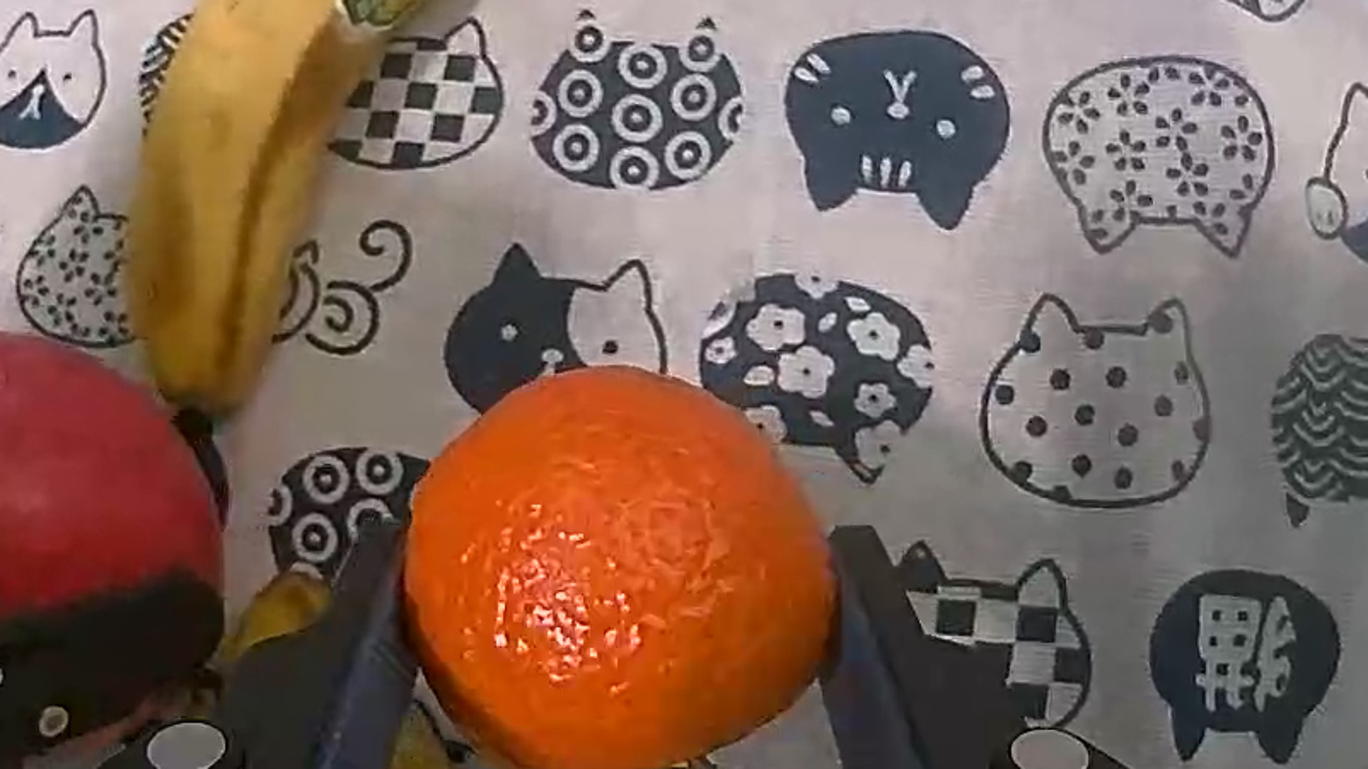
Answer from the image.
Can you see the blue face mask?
no

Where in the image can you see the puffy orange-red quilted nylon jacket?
I can't see the puffy orange-red quilted nylon jacket here.

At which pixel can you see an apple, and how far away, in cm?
(21, 495), 14.0cm

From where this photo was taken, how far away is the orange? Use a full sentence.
The orange has a depth from the camera of 9.3cm.

